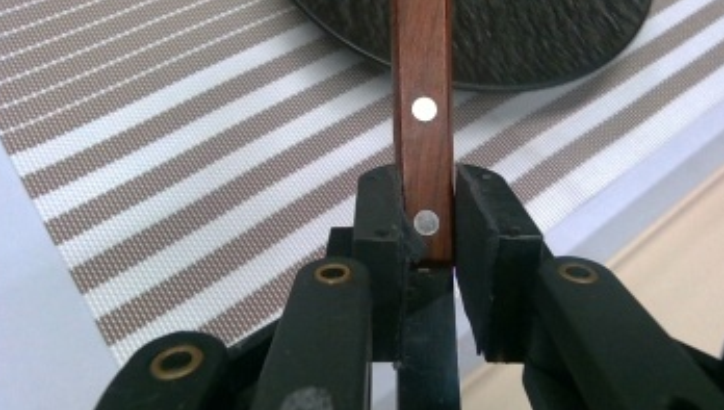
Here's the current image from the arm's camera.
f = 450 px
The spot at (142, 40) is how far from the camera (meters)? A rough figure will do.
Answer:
0.21 meters
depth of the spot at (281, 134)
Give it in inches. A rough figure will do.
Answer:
8 inches
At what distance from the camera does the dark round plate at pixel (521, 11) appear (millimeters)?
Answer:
226 millimeters
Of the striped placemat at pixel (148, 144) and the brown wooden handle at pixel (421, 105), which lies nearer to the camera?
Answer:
The brown wooden handle
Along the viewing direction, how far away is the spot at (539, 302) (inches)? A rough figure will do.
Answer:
3 inches
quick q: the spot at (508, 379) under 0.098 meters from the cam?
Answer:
No
